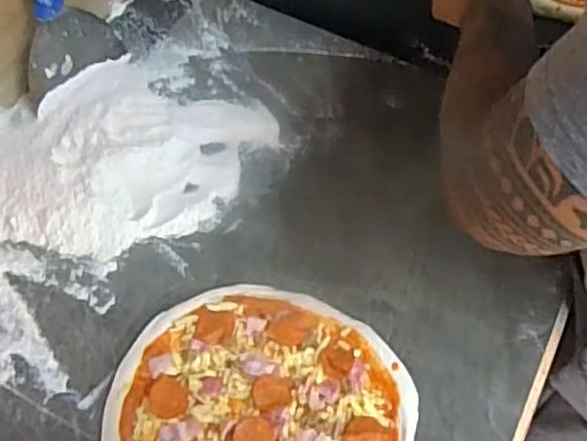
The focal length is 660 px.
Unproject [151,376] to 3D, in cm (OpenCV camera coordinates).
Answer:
(-13.7, 15.0, 64.2)

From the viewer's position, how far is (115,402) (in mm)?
631

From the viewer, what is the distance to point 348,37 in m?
0.928

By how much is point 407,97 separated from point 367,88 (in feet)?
0.178

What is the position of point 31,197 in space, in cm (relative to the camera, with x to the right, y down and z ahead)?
(-29.2, -2.5, 74.2)

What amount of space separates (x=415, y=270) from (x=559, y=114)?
0.342m

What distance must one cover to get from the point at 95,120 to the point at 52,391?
0.327 metres

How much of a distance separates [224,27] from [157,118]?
0.640ft

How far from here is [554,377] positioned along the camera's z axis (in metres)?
0.769

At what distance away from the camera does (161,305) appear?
2.273ft

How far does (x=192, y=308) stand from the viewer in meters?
0.686

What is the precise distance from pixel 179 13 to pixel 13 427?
0.588 meters

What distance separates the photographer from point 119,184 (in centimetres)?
75.0

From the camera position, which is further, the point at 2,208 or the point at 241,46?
the point at 241,46

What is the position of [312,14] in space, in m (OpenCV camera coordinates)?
(0.027, -0.291, 0.937)

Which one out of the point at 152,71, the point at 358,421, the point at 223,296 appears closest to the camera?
the point at 358,421

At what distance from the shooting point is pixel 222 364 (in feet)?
2.144

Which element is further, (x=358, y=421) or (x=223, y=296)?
(x=223, y=296)

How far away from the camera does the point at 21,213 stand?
0.737 meters

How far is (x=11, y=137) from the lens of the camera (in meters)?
0.794

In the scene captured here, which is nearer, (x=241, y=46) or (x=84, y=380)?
(x=84, y=380)

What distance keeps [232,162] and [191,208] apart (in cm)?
8.0

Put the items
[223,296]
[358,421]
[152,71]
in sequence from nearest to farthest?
1. [358,421]
2. [223,296]
3. [152,71]
